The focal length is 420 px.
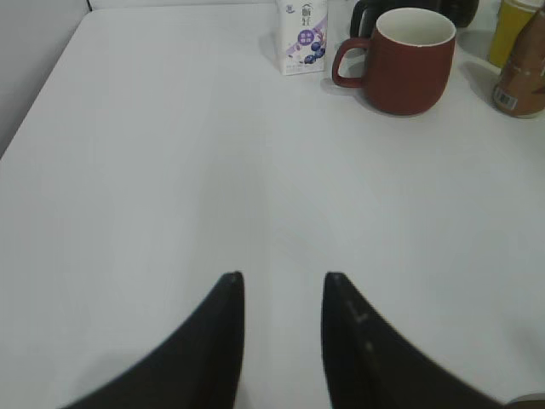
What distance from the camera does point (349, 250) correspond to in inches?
13.35

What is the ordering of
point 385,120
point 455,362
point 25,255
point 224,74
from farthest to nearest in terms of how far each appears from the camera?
point 224,74
point 385,120
point 25,255
point 455,362

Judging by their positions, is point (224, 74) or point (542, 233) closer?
point (542, 233)

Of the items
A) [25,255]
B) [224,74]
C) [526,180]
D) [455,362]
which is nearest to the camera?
[455,362]

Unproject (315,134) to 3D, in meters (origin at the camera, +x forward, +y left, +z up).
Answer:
(0.437, -0.045, 0.058)

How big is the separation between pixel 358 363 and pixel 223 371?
27 millimetres

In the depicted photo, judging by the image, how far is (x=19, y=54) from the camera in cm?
49.3

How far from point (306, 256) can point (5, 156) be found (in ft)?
1.05

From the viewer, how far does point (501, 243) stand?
0.34m

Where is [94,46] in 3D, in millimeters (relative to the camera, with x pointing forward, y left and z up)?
(569, 239, 193)

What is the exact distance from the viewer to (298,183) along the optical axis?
0.39m

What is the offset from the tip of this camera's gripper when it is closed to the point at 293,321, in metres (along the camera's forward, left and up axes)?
(0.180, -0.012, -0.059)

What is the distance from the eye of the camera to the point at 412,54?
0.39 meters

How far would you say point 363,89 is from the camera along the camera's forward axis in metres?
0.46

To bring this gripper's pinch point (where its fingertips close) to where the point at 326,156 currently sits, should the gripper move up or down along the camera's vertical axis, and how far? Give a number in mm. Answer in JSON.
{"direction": "up", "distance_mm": 69}

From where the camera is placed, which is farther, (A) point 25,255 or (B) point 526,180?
(B) point 526,180

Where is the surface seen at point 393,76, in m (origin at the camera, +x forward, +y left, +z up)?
(0.408, -0.117, 0.110)

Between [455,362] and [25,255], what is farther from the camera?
[25,255]

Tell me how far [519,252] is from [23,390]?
371 mm

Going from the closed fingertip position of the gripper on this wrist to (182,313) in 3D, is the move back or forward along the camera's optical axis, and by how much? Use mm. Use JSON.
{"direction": "forward", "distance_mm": 187}

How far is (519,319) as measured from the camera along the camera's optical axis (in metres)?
0.30

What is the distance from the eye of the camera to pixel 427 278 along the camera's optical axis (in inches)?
12.63

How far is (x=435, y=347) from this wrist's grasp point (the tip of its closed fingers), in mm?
210

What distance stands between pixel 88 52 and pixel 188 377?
0.58 metres

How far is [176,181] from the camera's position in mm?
397

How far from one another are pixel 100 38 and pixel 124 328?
1.436ft

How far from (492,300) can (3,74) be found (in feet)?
1.74
